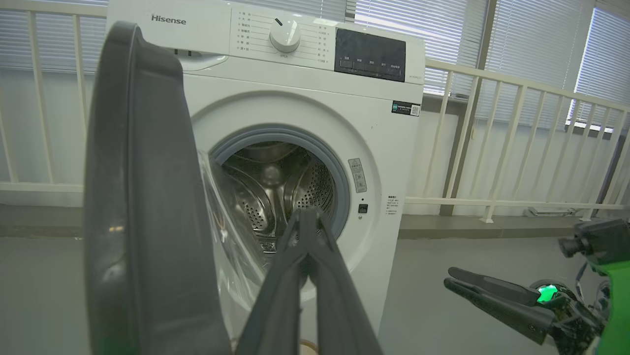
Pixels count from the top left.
(1) The spot at pixel [330, 135]: less than 200 millimeters from camera?
Solution: nope
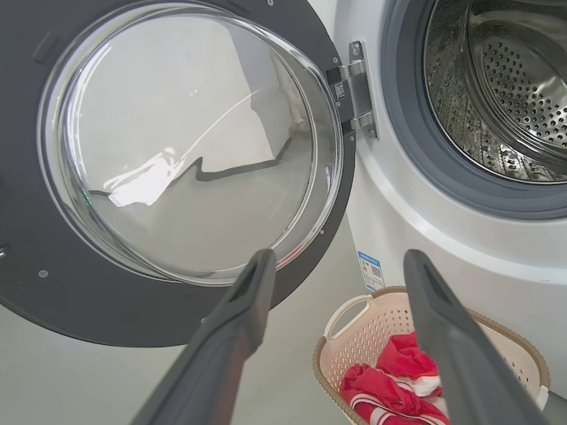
(2) The spot at pixel [402, 352]: less than 190 millimeters from camera?
Solution: nope
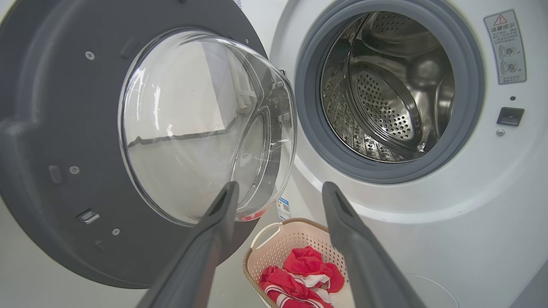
(3) The spot at pixel [332, 281]: less than 230 millimeters from camera?
Solution: nope
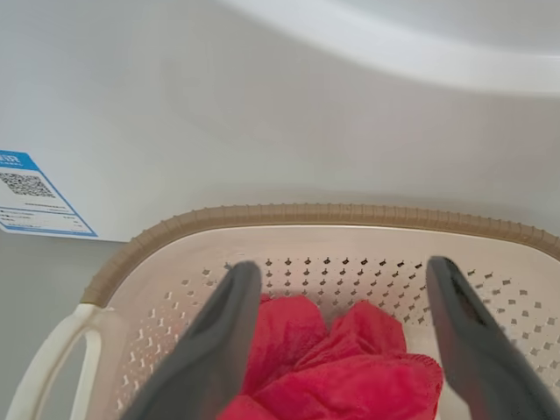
(4) The spot at pixel [340, 52]: less than 330 millimeters from camera?
Solution: yep
